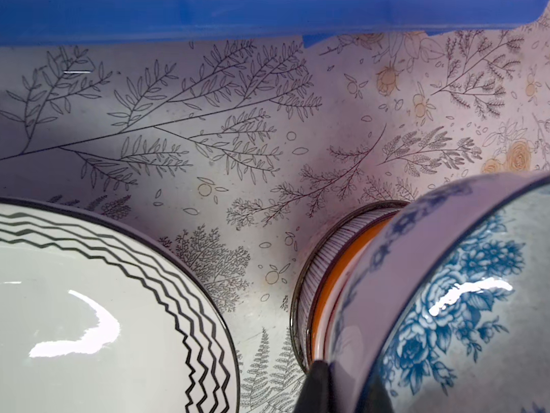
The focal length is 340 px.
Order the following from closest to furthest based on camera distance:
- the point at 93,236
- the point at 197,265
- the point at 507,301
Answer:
the point at 507,301, the point at 93,236, the point at 197,265

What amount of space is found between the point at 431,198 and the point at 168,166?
16.0 centimetres

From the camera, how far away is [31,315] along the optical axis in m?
0.193

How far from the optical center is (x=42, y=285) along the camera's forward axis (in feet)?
0.618

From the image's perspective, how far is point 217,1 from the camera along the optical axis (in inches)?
4.26

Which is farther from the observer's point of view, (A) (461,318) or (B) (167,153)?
(B) (167,153)

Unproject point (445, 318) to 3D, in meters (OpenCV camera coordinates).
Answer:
(0.073, 0.045, 0.138)

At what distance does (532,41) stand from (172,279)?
1.151 ft

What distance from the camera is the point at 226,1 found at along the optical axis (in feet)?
0.358

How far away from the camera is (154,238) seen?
217 mm

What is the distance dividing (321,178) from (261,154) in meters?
0.046

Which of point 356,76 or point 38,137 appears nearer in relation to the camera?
point 38,137

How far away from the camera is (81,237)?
6.63 inches

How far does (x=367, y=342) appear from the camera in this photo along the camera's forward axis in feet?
0.242

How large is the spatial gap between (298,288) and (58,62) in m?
0.158

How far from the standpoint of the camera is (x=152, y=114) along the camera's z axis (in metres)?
0.202

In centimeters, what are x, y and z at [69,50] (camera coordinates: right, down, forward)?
(-9.7, -7.2, 18.7)

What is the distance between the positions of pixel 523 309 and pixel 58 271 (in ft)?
0.691

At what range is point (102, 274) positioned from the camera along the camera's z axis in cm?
18.8

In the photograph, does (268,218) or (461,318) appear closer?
(461,318)

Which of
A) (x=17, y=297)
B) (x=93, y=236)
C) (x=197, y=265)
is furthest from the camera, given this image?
(x=197, y=265)

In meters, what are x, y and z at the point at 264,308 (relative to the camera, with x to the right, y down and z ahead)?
(-0.004, 0.064, 0.246)

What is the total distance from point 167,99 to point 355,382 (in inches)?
6.88
